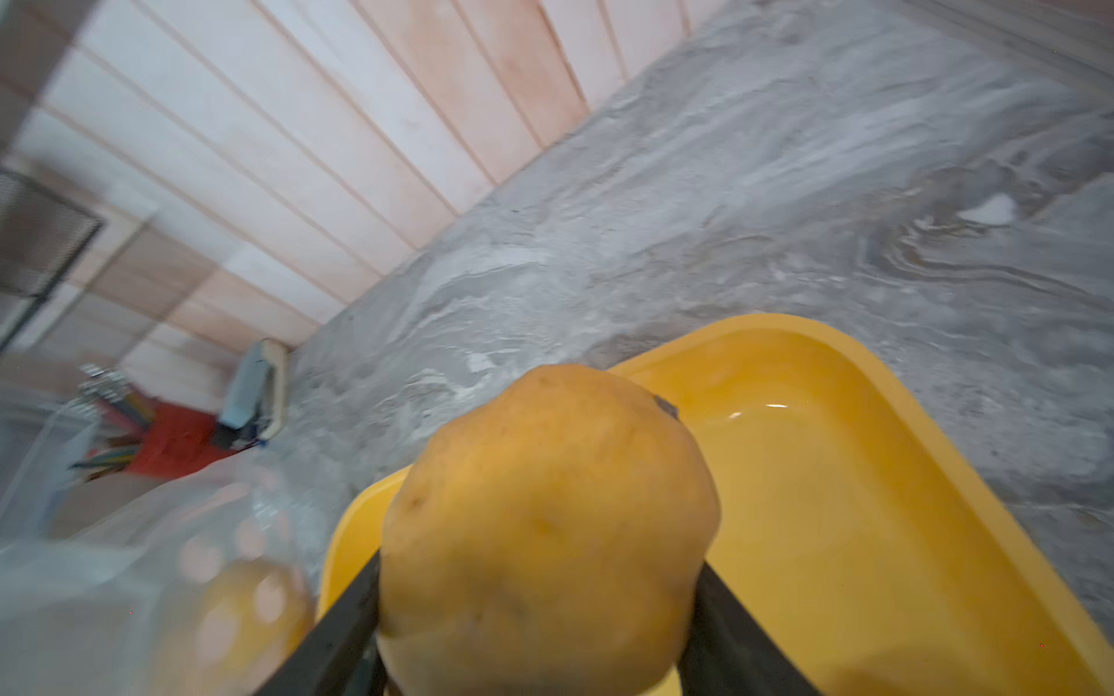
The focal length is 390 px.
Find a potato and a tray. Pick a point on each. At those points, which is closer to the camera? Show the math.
Potato: at (543, 523), depth ≈ 6.8 cm
Tray: at (845, 482), depth ≈ 19.3 cm
Compare the depths: 6.8 < 19.3
Closer: potato
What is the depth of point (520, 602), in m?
0.065
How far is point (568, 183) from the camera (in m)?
0.414
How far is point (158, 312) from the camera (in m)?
0.530
